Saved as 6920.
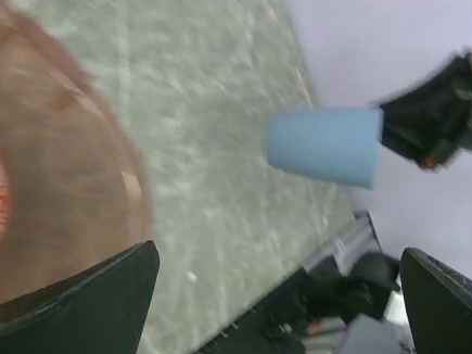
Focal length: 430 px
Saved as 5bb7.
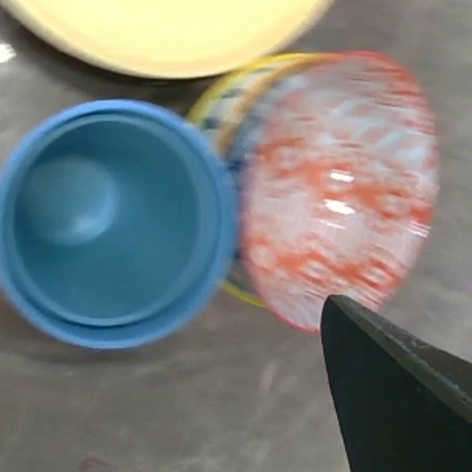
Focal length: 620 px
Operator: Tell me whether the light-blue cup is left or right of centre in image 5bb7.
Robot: left
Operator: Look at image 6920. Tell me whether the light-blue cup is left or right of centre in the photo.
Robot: right
